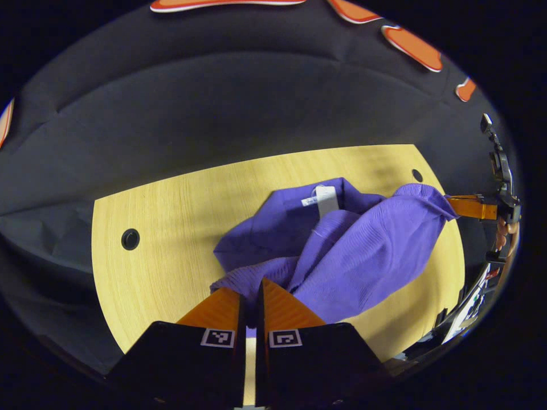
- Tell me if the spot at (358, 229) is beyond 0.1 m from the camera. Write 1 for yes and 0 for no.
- 1
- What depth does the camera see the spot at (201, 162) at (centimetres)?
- Roughly 36.7 cm from the viewpoint.
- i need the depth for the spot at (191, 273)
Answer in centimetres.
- The camera is 32.8 cm from the spot at (191, 273).
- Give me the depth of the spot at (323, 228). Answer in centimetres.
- Around 17.5 cm.
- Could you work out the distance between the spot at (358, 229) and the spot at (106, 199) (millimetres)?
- 592 mm
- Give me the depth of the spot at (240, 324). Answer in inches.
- That's 3.1 in.
